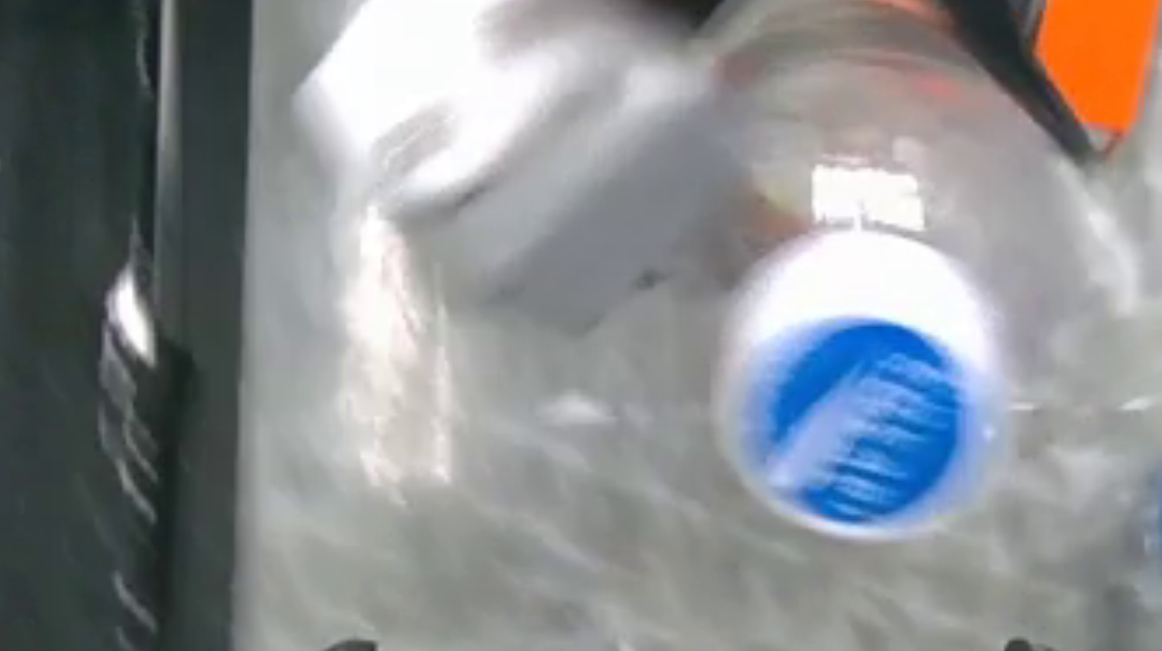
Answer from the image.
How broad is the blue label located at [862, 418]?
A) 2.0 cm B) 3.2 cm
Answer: B)
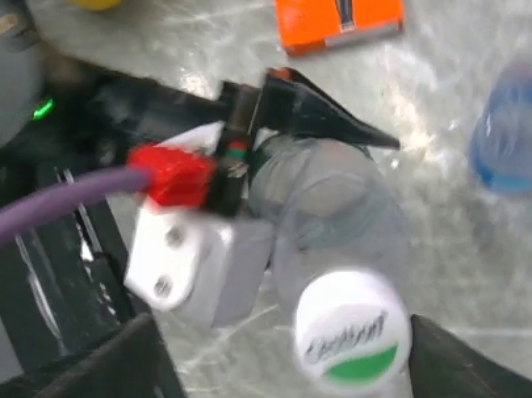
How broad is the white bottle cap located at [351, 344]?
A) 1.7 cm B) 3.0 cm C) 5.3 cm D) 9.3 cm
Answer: B)
